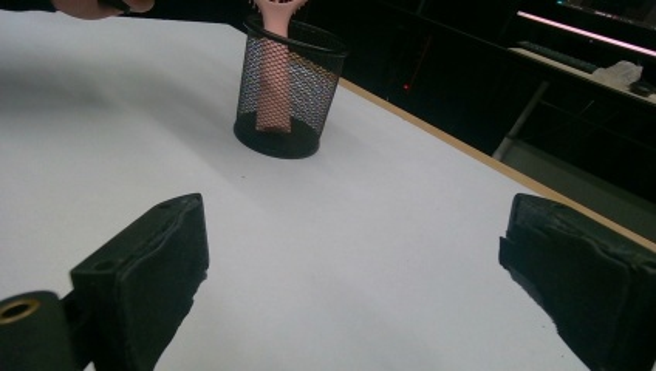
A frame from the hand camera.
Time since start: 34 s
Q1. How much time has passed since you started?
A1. 34 seconds have passed since I started.

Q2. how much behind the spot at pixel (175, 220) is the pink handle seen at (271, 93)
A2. ~195 mm

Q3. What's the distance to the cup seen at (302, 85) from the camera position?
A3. ~263 mm

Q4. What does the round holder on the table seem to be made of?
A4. It seems to be made of black metal mesh.

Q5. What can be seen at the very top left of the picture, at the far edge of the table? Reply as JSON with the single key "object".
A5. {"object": "part of a person's hand"}

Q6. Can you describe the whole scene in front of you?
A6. I'm looking across a white tabletop with a light brown edge, with my two dark gripper fingers reaching in from the left and right. A black container with a pink item standing in it is near the far side, and part of someone is visible at the top left. The background beyond the table is mostly dark, with a glowing pinkish strip at the upper right.

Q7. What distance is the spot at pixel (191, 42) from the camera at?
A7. ~491 mm

